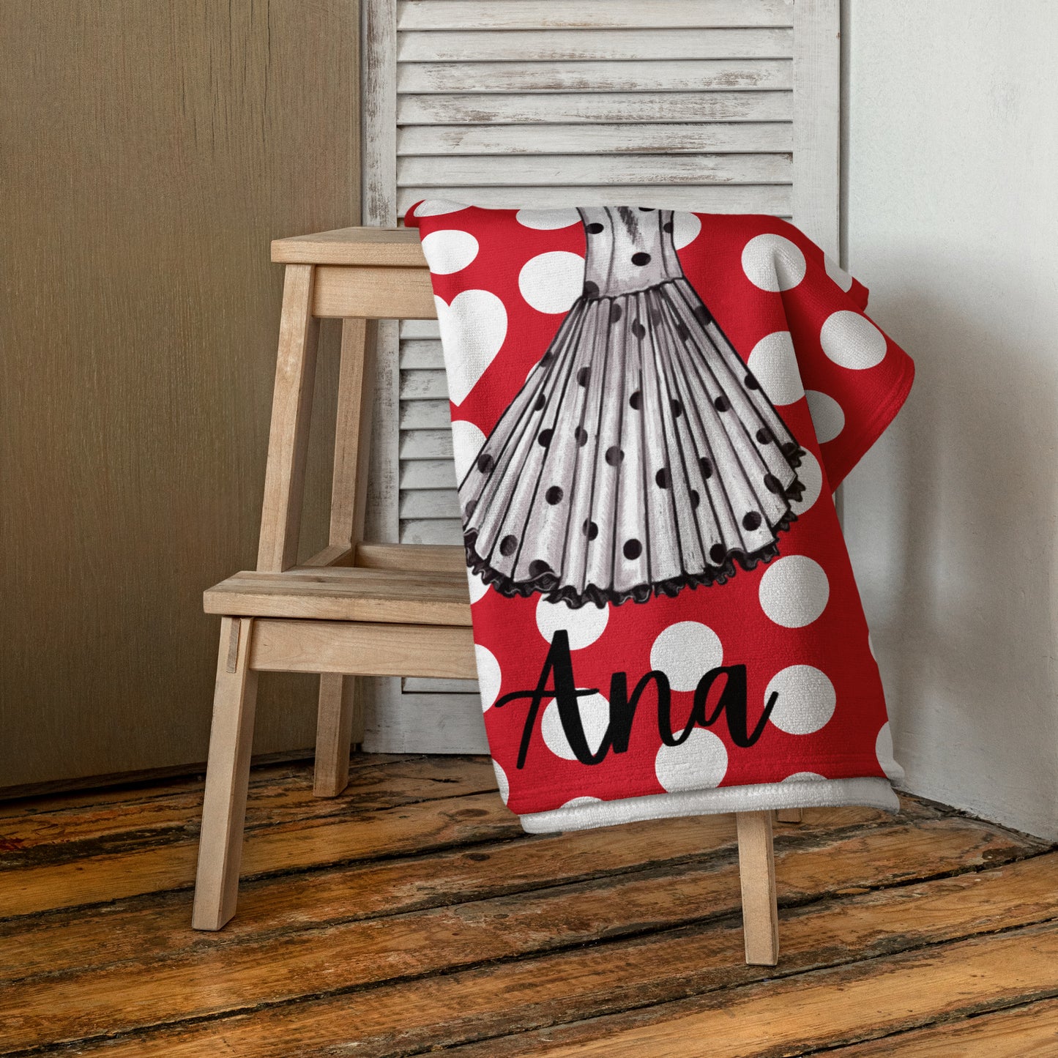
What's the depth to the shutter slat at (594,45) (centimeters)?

163.7 centimeters

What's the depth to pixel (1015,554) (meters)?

1.498 meters

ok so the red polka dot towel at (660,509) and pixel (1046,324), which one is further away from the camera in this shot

pixel (1046,324)

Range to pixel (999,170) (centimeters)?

148.9 centimeters

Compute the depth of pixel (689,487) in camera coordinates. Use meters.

1.242 meters

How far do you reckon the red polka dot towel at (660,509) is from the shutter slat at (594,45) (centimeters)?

58.3 centimeters

